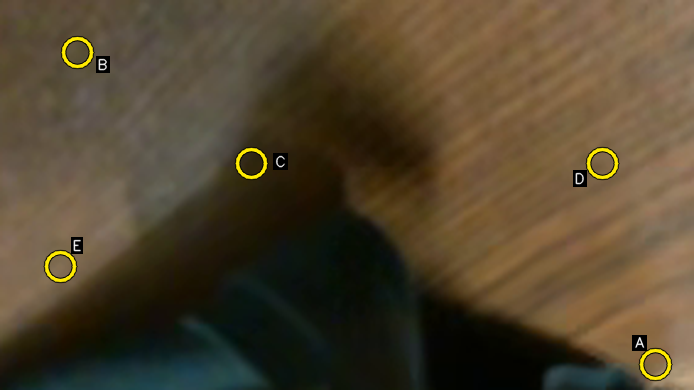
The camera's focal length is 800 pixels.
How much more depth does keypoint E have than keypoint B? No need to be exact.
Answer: approx. 0.03 m
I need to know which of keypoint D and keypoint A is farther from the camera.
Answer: keypoint A
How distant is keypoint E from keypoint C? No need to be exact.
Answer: approx. 0.05 m
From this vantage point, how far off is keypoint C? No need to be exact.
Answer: approx. 0.13 m
